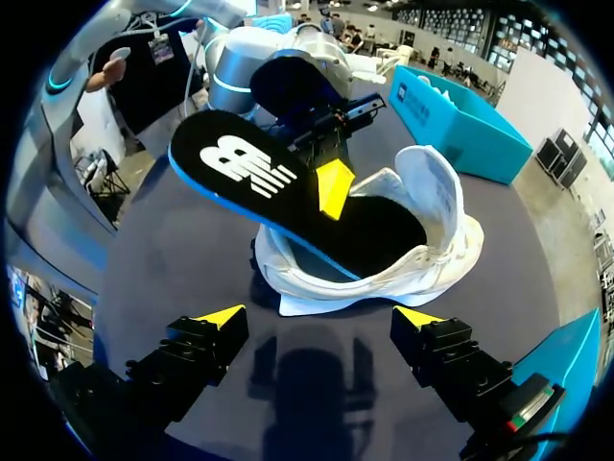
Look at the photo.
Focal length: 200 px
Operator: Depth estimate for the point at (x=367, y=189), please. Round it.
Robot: Roughly 7 inches.
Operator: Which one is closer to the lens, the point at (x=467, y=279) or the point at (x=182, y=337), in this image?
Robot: The point at (x=182, y=337).
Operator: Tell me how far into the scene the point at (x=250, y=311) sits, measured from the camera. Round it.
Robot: Roughly 8 inches.
